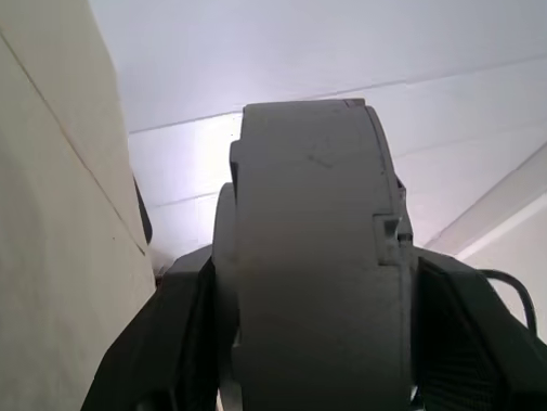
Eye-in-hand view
How far away does the spot at column 65, row 125 sit from the point where this was shot? Use m.
0.297 m

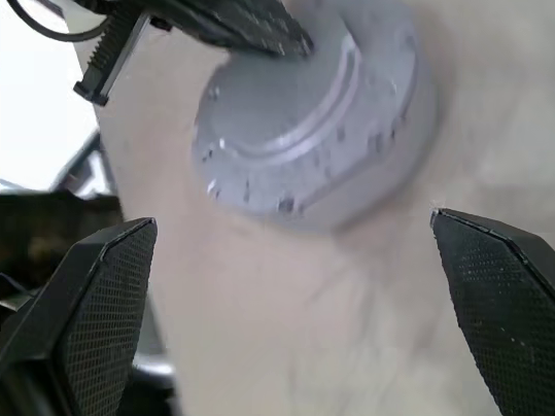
How far away does the spot at column 337, row 36 sit from the point where this was shot? Use m.
0.129 m

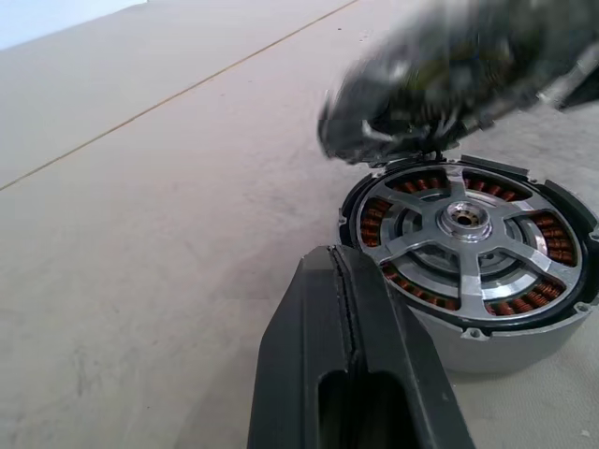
How far away does the spot at column 159, row 426 sit from the point where this was shot? Use m.
0.122 m

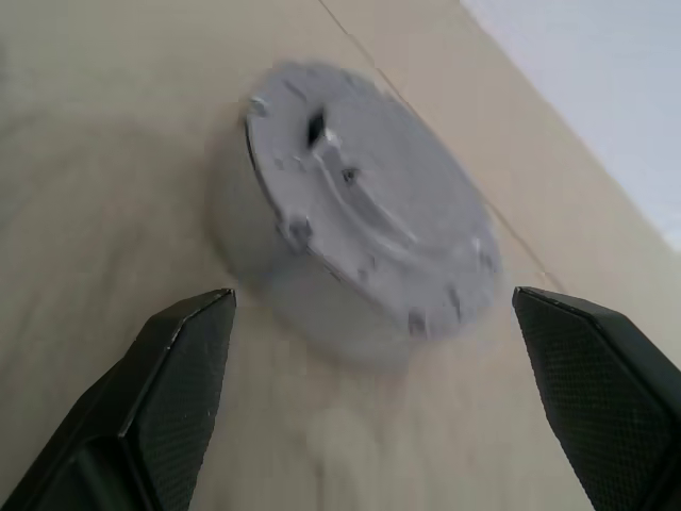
How far away does the spot at column 420, row 273 sit from the point where this was shot? Use m.
0.120 m

